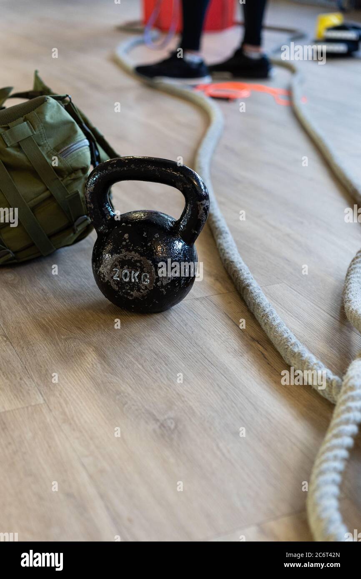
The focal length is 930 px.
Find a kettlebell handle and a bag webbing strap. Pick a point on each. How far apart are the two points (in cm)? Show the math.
Kettlebell handle: at (148, 174), depth: about 159.7 cm
Bag webbing strap: at (43, 167), depth: about 174.7 cm
Gap across the image: about 20.4 cm
Depth gap = 174.7 - 159.7 = 15.0 cm
Total distance = sqrt(gap across the image^2 + depth gap^2) = sqrt(20.4^2 + 15.0^2) = 25.3 cm
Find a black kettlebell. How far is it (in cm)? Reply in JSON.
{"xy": [145, 235], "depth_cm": 160.9}
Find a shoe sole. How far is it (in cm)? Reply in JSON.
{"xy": [233, 76], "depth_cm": 327.4}
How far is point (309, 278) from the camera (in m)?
1.82
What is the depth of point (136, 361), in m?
1.58
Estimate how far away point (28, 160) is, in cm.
174.3
